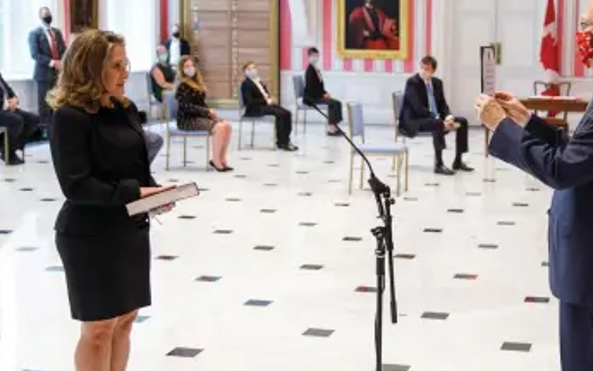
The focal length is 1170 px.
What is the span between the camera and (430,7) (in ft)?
61.0

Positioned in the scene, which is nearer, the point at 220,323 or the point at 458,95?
the point at 220,323

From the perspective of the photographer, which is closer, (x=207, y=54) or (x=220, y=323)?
(x=220, y=323)

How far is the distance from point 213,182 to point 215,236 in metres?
3.03

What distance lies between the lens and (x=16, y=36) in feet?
53.7

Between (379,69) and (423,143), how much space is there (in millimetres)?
3155

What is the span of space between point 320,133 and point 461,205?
7.13m

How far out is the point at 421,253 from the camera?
27.0 feet

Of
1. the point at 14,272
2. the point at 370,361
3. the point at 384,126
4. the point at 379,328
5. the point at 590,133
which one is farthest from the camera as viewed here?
the point at 384,126

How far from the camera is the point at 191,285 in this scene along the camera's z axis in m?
7.25

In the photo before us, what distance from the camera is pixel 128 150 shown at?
4.06 metres

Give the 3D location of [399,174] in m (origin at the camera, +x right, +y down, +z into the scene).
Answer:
(0.99, -0.11, 11.21)

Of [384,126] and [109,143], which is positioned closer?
[109,143]

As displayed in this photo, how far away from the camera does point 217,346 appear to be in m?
5.85

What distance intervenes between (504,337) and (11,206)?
18.4ft

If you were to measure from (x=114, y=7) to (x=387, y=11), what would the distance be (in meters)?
4.49

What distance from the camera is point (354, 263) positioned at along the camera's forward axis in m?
7.89

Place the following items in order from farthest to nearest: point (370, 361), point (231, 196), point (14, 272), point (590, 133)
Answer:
point (231, 196)
point (14, 272)
point (370, 361)
point (590, 133)

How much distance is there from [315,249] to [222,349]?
266 centimetres

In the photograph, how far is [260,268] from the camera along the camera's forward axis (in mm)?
7744

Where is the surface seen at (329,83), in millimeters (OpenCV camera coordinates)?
(534, -1664, 19018)

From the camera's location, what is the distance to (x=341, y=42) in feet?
62.1

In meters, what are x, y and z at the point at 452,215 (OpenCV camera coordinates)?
(1.33, 0.26, 9.85)
